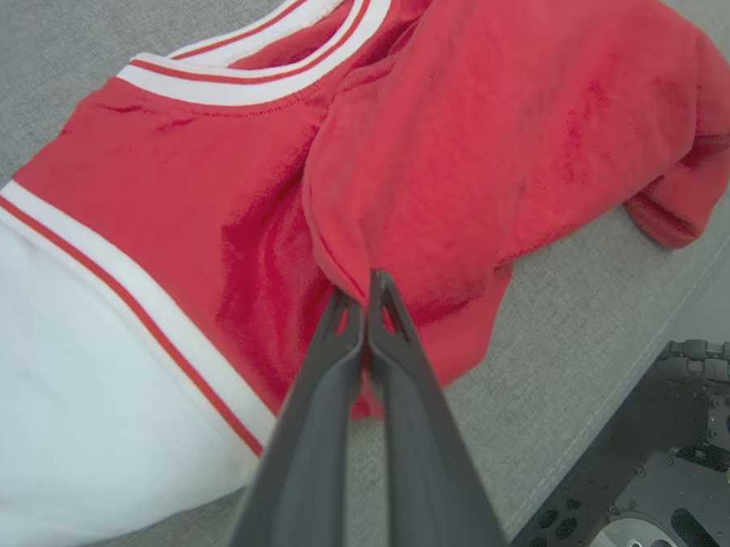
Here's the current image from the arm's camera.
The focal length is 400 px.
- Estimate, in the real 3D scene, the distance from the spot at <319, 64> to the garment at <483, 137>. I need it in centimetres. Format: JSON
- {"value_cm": 9}
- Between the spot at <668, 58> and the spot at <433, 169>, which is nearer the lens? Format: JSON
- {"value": "spot at <433, 169>"}
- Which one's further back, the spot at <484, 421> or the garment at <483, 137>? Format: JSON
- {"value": "spot at <484, 421>"}
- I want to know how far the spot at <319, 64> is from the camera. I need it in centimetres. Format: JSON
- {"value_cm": 19}
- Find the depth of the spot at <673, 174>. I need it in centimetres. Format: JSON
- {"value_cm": 20}
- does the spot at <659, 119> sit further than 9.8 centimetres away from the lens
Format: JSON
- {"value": true}
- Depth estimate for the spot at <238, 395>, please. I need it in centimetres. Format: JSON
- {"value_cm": 15}
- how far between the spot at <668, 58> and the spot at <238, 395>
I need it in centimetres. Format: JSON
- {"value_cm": 23}
